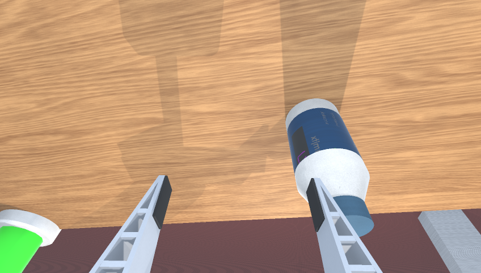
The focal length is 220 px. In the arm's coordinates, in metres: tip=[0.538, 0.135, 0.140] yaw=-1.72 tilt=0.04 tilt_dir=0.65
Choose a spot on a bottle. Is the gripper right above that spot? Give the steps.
Bottle: pixel (329, 158)
Where the gripper would land: (243, 101)
Error right in the image ≈ 0.058 m
Error up in the image ≈ 0.005 m, ignoring height (the point only appears below the landing spot because of the viewpoint)
Image right, in the arm's axes = (cos(yaw), sin(yaw)) = (cos(-1.72), sin(-1.72)) = (-0.149, -0.989)
Image up, in the arm's axes = (-sin(yaw), cos(yaw)) = (0.989, -0.149)
Move = error right × image right + error up × image up = 0.058 × (-0.149, -0.989) + 0.005 × (0.989, -0.149) = (-0.004, -0.058) m
New position = tip + move = (0.538, 0.135) + (-0.004, -0.058) = (0.534, 0.077) m
Length of the move = √((-0.004)² + (-0.058)²) = 0.058 m
Lined up (within 0.02 m)? 0.058 ≥ 0.02, so no
